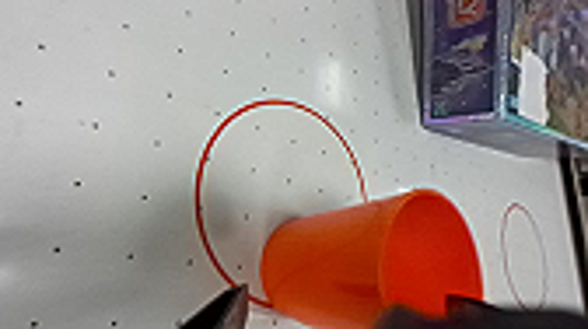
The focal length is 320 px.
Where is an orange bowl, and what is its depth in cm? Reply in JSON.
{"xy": [376, 264], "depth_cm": 9.8}
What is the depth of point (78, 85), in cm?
12.7
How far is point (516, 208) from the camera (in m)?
0.362
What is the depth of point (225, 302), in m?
0.105
